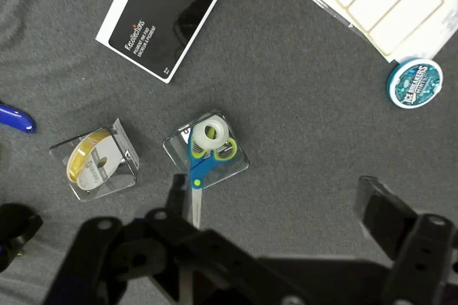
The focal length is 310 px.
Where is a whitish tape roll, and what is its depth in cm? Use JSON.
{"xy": [209, 143], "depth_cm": 47.5}
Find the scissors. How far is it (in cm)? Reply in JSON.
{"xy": [203, 163], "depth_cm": 47.9}
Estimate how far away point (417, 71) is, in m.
0.476
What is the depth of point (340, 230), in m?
0.622
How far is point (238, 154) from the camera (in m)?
0.496
